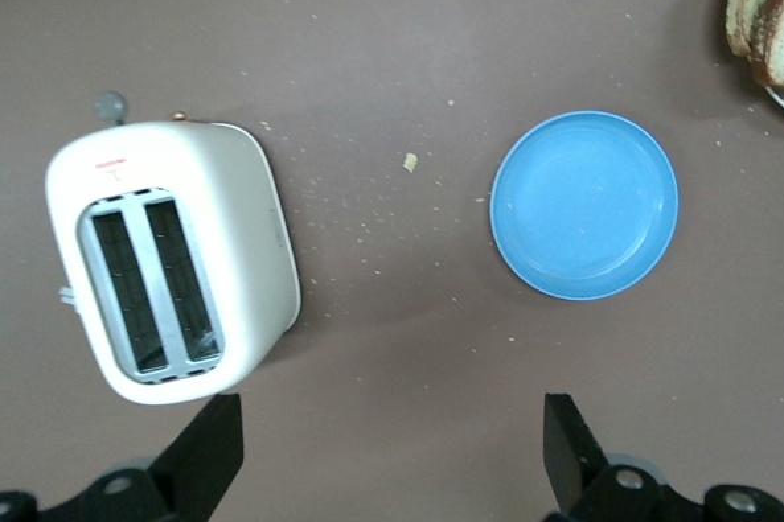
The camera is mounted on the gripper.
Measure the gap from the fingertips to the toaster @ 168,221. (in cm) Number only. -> 31.4
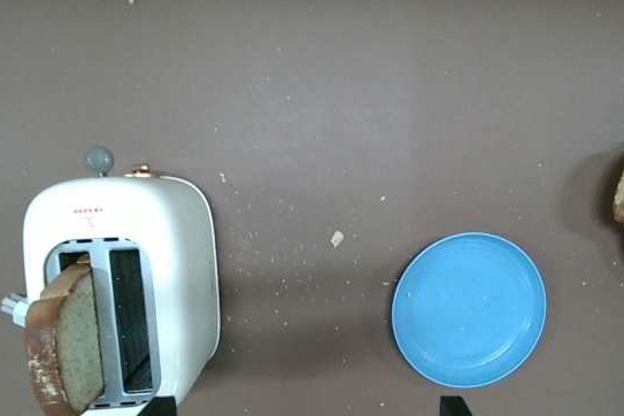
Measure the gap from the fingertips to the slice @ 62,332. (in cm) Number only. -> 24.6
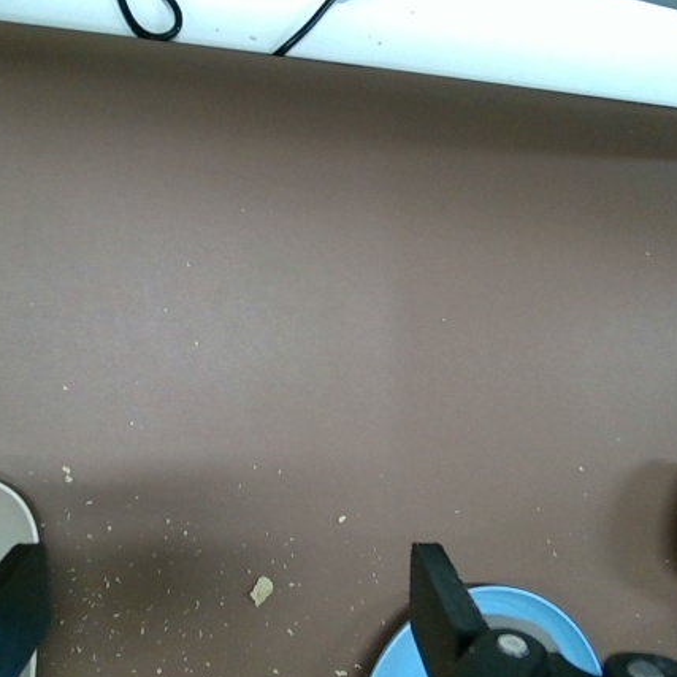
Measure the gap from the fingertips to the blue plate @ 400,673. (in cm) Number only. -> 34.5
